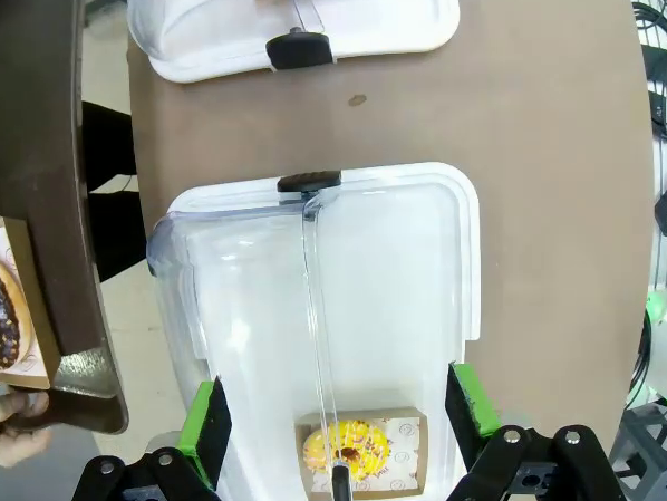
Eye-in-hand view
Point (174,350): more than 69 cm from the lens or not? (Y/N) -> N
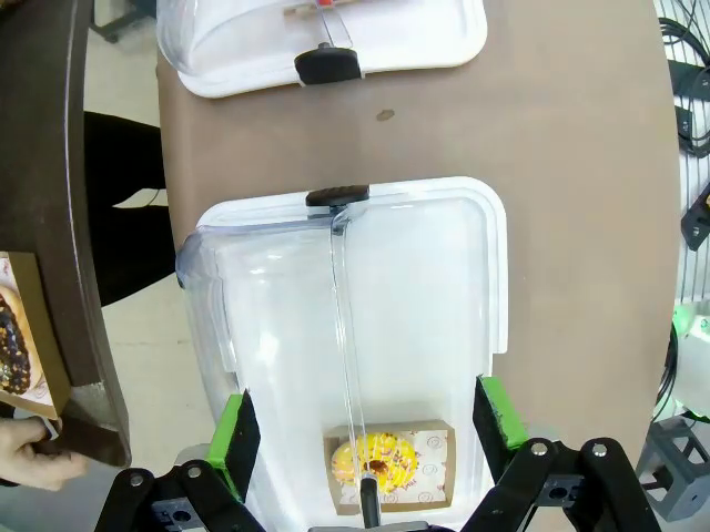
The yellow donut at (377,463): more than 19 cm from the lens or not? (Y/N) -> Y
